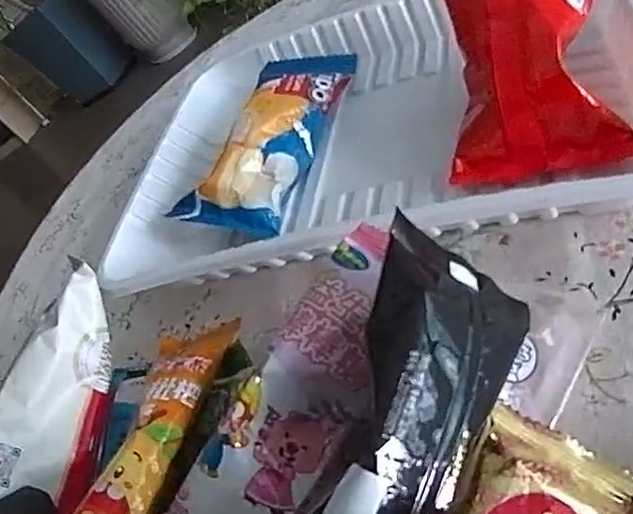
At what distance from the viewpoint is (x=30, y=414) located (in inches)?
6.85

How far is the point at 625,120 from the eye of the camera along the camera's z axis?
21.0 cm

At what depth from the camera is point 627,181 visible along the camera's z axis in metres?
0.158

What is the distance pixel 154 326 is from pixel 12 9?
274.9cm

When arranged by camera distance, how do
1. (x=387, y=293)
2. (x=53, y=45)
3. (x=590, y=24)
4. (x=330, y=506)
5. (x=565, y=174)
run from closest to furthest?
(x=330, y=506), (x=387, y=293), (x=565, y=174), (x=590, y=24), (x=53, y=45)

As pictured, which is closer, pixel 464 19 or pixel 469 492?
pixel 469 492

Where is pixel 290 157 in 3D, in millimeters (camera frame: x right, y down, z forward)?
(-13, -49, 277)

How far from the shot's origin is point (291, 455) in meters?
0.144

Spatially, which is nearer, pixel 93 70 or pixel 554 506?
pixel 554 506

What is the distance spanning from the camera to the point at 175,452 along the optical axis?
6.83 inches

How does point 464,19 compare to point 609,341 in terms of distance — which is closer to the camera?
point 609,341

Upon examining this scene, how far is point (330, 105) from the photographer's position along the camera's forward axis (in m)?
0.303

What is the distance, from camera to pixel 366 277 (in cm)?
15.2

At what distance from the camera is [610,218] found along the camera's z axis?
0.189m

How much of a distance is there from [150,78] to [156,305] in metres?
2.212

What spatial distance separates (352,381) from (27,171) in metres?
2.799

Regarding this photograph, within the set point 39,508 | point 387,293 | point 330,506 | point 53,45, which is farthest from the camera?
point 53,45

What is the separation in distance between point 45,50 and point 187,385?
8.541 feet

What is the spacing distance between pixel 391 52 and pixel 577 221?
0.182 m

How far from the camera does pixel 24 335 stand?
1.214ft

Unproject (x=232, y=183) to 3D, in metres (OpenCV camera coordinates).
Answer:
(-0.038, -0.035, 0.263)

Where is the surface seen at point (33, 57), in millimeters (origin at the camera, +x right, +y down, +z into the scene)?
(-1273, -979, 2320)

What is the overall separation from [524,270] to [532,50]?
0.281ft
